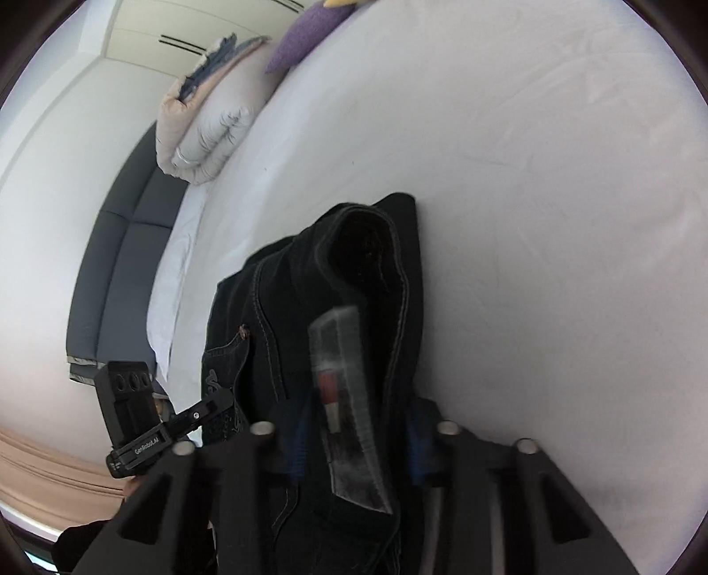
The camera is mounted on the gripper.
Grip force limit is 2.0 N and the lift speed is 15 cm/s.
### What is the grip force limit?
2.0 N

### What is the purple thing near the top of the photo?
It looks like a purple cushion.

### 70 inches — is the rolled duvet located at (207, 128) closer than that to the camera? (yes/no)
yes

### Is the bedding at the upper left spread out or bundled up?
Bundled up

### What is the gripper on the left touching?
The black denim garment

